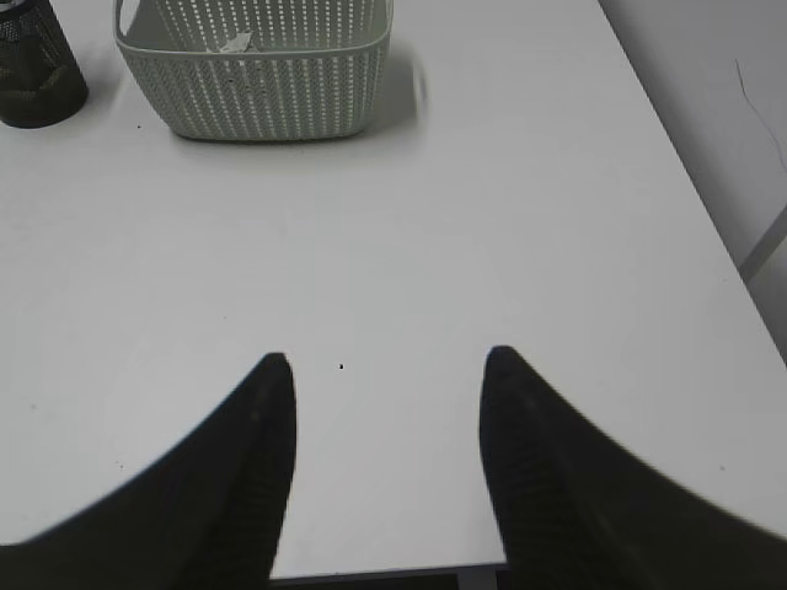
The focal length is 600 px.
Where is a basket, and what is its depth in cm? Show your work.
Pixel: (260, 68)
Edge pixels: (130, 71), (384, 71)
Span in the image = 384 - 130 = 254 px
Physical span ≈ 18.4 cm
Depth = focal length × physical span / span in the image = 600 × 18.4 / 254 = 43.5 cm
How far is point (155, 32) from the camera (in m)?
0.500
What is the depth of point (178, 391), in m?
0.360
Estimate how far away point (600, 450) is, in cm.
8.3
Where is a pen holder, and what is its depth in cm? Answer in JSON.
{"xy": [31, 63], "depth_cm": 47.8}
